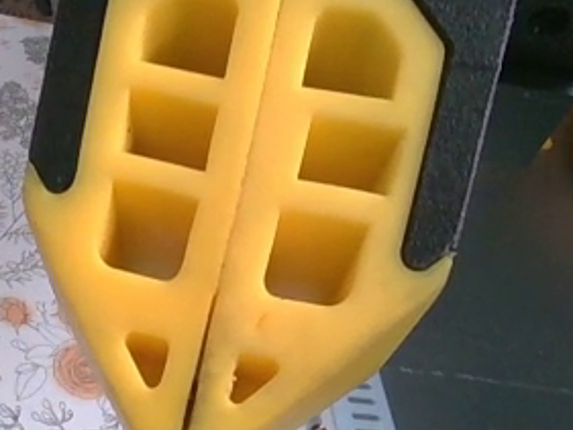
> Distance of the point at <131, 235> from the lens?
0.099 metres.
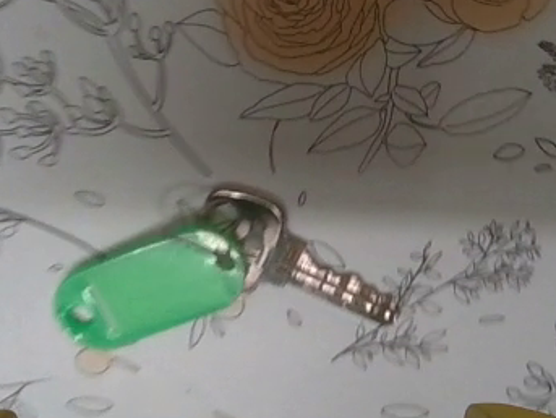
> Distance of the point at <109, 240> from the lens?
0.150 metres.
